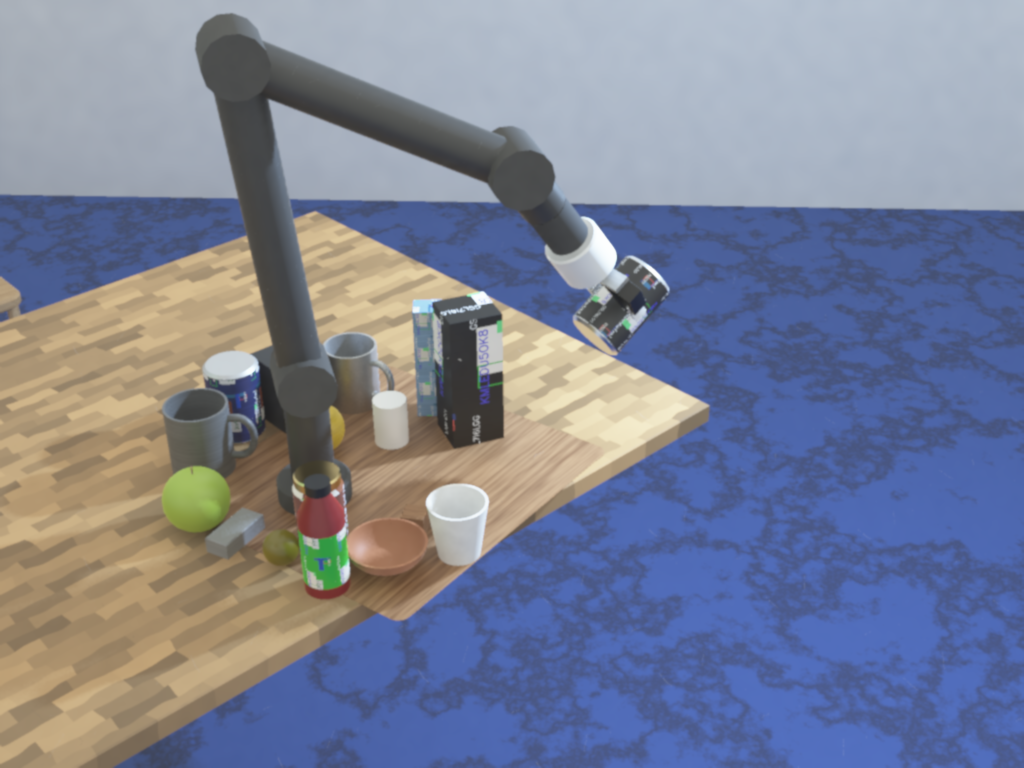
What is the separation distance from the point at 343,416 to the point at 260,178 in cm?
51.0

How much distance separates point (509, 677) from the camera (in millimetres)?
2799

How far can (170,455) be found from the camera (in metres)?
1.798

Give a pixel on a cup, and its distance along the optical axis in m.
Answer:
[458,522], 1.602 m

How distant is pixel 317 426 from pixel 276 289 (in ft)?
0.643

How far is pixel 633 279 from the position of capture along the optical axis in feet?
5.635

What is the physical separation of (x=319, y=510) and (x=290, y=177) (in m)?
3.470

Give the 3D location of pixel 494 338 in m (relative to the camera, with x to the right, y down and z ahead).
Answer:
(-0.023, -0.060, 1.799)

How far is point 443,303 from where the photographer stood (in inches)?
71.28

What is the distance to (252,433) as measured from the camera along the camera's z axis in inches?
70.46

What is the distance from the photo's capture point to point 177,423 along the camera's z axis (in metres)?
1.750

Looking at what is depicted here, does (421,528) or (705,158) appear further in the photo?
(705,158)

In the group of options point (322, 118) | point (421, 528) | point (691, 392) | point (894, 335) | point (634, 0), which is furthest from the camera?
point (634, 0)

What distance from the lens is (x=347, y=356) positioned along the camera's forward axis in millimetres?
1975

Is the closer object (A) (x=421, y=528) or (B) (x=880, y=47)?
(A) (x=421, y=528)

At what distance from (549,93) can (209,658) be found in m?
3.405

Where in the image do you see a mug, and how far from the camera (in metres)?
(206, 434), 1.761 metres

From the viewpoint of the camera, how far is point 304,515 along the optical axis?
1.548 meters

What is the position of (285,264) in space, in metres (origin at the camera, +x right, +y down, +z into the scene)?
(-0.259, -0.136, 1.566)
